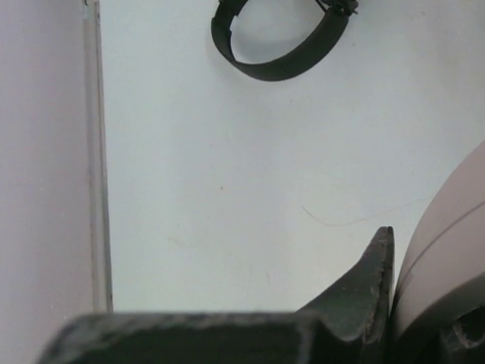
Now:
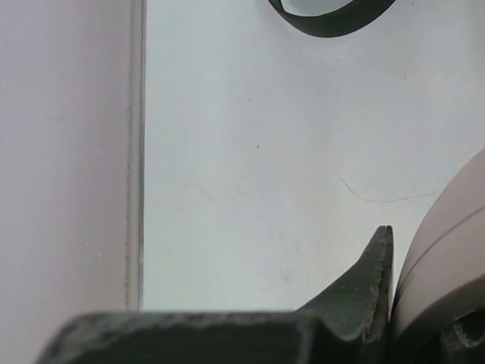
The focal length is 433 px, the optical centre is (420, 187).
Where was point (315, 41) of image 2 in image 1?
[267, 86]
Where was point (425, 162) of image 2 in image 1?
[379, 183]
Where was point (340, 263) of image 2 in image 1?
[311, 289]
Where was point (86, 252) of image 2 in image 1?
[50, 316]
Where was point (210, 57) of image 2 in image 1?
[167, 111]
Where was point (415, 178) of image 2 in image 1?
[372, 199]
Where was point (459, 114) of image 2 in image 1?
[405, 136]
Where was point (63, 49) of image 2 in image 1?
[18, 118]
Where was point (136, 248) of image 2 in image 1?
[103, 306]
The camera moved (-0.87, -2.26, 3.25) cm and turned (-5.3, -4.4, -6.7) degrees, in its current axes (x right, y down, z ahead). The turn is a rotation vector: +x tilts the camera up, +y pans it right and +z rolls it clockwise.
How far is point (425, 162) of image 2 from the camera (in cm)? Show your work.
Match in image 1: (379, 183)
Lens distortion: small
Corrected for the turn = (379, 183) rotated by (5.3, 4.4, 6.7) degrees = (415, 140)
Parallax in y = 140 - 162 = -22 px
Pixels from centre = 140 - 187 = -47 px
Depth = (focal length * move down - pixels from centre * move ahead) / parallax = (433 * (-2.26) - (-47) * 3.25) / (-22) = (-978.58 - (-152.75)) / (-22) = -825.83 / (-22) = 37.5 cm
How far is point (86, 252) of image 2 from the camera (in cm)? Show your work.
Match in image 1: (50, 316)
Lens distortion: too large to triangulate
Estimated depth ≈ 47.0 cm
